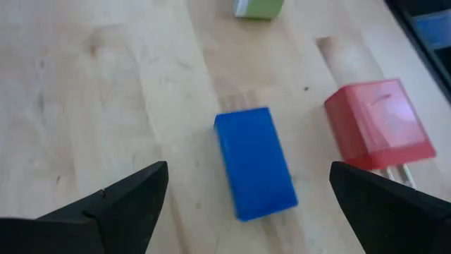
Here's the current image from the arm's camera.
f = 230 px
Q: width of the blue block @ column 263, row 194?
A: 3.1 cm
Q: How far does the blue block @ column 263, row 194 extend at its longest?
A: 5.4 cm
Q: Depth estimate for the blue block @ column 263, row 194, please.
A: 11.2 cm
